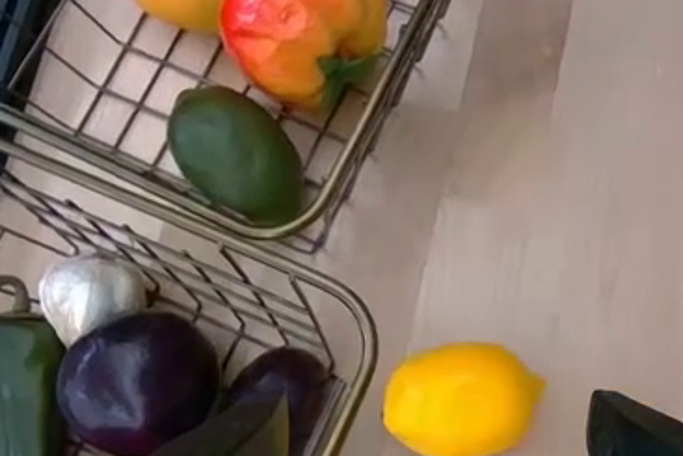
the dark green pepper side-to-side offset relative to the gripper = left: 7 inches
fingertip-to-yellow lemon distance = 6 inches
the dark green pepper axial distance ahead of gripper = 6 inches
